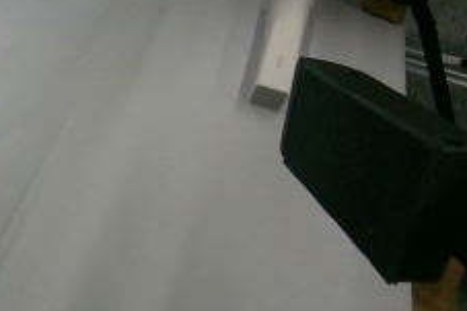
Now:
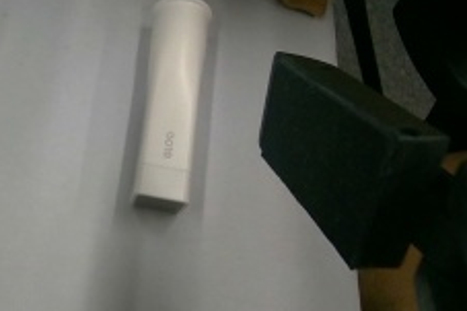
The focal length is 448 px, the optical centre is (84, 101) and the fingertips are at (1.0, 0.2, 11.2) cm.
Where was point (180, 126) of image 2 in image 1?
[288, 51]
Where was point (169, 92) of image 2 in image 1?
[283, 32]
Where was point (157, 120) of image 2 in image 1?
[272, 48]
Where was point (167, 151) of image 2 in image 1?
[278, 64]
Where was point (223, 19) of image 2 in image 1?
[320, 13]
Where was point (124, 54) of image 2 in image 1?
[247, 23]
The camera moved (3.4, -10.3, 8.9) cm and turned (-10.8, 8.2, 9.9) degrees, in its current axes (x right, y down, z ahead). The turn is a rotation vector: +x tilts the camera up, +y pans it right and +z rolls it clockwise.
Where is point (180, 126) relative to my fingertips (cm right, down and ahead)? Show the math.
In image 1: (288, 51)
Lens distortion: small
Without the rotation = (288, 51) rotated by (10.8, -8.2, -9.9) degrees = (204, -61)
Shift in y = -61 - 126 = -187 px
Pixels from centre = -61 - 101 = -162 px
Depth = (focal length * move down - pixels from centre * move ahead) / shift = (448 * (-10.3) - (-162) * 8.9) / (-187) = (-4614.4 - (-1441.8)) / (-187) = -3172.6 / (-187) = 17.0 cm
Right of the camera = (x - centre x) * depth / focal length = (180 - 84) * 17.0 / 448 = 3.6 cm
Down from the camera = (y - centre y) * depth / focal length = (126 - 101) * 17.0 / 448 = 0.9 cm
From the fingertips = (right, down, depth) - fingertips = (3.6, 0.9, 17.0) - (1.0, 0.2, 11.2) = (2.6, 0.7, 5.8) cm
Between the fingers? no
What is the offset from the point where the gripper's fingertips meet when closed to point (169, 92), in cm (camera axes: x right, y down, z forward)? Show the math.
In image 1: (283, 32)
Lens distortion: small
Without the rotation = (283, 32) rotated by (10.8, -8.2, -9.9) degrees = (197, -81)
Shift in y = -81 - 92 = -173 px
Pixels from centre = -81 - 101 = -182 px
Depth = (focal length * move down - pixels from centre * move ahead) / shift = (448 * (-10.3) - (-182) * 8.9) / (-173) = (-4614.4 - (-1619.8)) / (-173) = -2994.6 / (-173) = 17.3 cm
Right of the camera = (x - centre x) * depth / focal length = (169 - 84) * 17.3 / 448 = 3.3 cm
Down from the camera = (y - centre y) * depth / focal length = (92 - 101) * 17.3 / 448 = -0.3 cm
From the fingertips = (right, down, depth) - fingertips = (3.3, -0.3, 17.3) - (1.0, 0.2, 11.2) = (2.3, -0.5, 6.1) cm
Between the fingers? no
